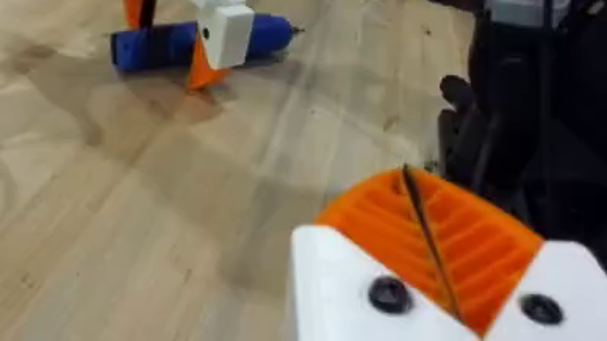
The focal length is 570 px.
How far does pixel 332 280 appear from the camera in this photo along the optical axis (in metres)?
0.12

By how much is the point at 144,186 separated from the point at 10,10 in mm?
315

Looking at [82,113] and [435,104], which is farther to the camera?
[435,104]

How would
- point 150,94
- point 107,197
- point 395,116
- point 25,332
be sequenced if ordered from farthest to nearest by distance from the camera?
point 395,116 → point 150,94 → point 107,197 → point 25,332

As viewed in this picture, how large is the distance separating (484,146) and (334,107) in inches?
6.64

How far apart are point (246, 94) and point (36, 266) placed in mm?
276

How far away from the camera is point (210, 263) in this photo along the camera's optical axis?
37.2 centimetres

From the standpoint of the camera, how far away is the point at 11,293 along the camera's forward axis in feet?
1.04

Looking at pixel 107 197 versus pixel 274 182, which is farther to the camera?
pixel 274 182

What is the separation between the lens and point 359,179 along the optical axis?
48.6 cm

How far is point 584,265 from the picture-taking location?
0.13m

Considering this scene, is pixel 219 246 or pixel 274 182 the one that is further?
pixel 274 182

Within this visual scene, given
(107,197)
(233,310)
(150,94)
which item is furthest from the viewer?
(150,94)

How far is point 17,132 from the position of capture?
0.43 m

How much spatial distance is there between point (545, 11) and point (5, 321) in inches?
15.10

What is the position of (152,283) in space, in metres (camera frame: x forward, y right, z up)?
(0.347, -0.093, -0.070)

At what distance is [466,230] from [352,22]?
0.65m

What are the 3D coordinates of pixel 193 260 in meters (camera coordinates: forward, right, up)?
(0.369, -0.072, -0.059)

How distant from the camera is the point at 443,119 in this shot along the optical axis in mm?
586

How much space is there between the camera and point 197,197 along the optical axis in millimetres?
418

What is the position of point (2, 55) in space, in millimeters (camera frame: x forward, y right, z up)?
(509, -279, 107)

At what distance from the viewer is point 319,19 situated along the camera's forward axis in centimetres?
74.2

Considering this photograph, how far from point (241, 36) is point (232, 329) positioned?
0.846ft
